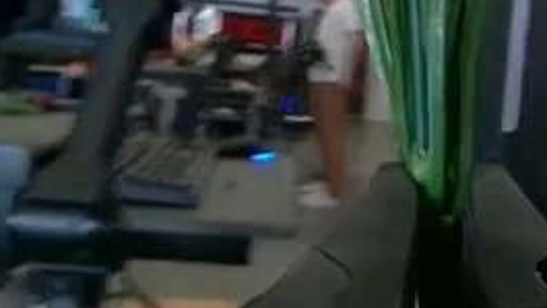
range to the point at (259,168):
129cm
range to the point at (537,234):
8cm
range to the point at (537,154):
424cm
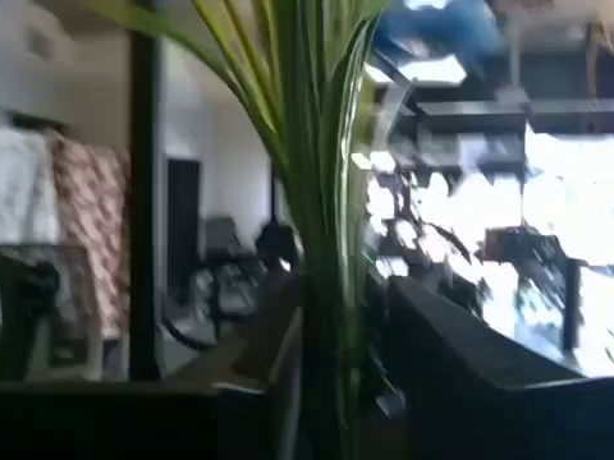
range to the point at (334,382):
10cm
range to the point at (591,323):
376cm
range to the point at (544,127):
400cm
